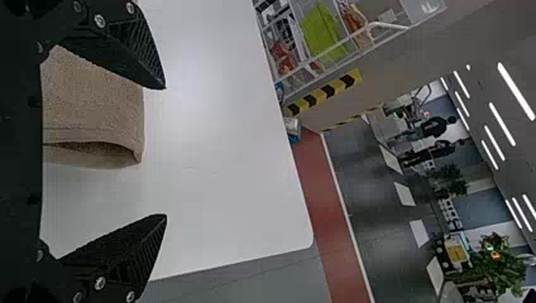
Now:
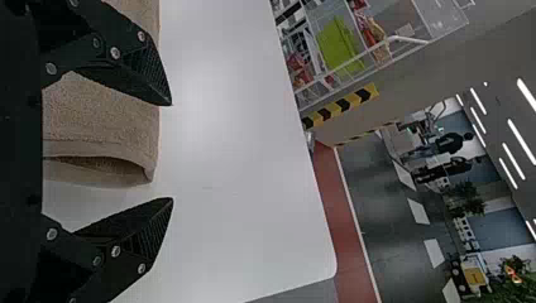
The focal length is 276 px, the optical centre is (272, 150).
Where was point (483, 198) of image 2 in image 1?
[466, 180]
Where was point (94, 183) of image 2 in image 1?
[87, 162]
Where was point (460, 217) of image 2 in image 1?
[445, 198]
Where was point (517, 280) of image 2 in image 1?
[496, 256]
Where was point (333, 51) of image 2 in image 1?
[316, 37]
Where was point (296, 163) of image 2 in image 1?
[274, 146]
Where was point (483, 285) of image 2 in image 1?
[464, 262]
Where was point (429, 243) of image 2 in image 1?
[414, 223]
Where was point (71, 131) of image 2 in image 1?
[65, 118]
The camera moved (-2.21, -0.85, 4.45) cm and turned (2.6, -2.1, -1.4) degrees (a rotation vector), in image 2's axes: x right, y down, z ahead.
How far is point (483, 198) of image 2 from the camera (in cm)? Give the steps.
Match in image 1: (466, 180)
Lens distortion: small
With the camera's turn undone = (466, 180) rotated by (-2.6, 2.1, 1.4) degrees = (482, 199)
Shift in x = 482 - 483 = -1 px, too small to triangulate
Depth ≈ 934.6 cm
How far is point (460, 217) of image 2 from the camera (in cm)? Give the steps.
Match in image 1: (445, 198)
Lens distortion: small
With the camera's turn undone = (445, 198) rotated by (-2.6, 2.1, 1.4) degrees = (460, 217)
Shift in x = 460 - 460 = 0 px, too small to triangulate
Depth ≈ 975.3 cm
